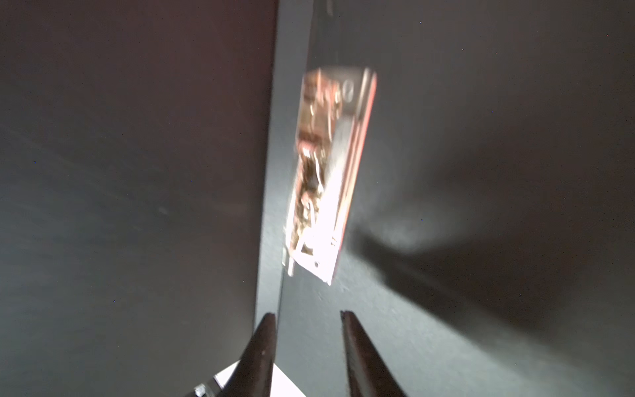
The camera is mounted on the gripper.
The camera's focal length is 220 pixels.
Q: quick check: point column 414, row 296 or point column 136, row 320 closer to cam?
A: point column 414, row 296
Q: quick check: point column 303, row 265 or point column 45, row 75 closer to cam?
A: point column 45, row 75
Q: quick check: point column 528, row 211 or point column 97, row 210 closer to cam?
A: point column 528, row 211
Q: Estimate the camera's range to point column 413, row 153.
A: about 87 mm
Q: If you measured straight from point column 528, row 211 to point column 97, row 210 with a ruler, what would you get?
A: about 160 mm
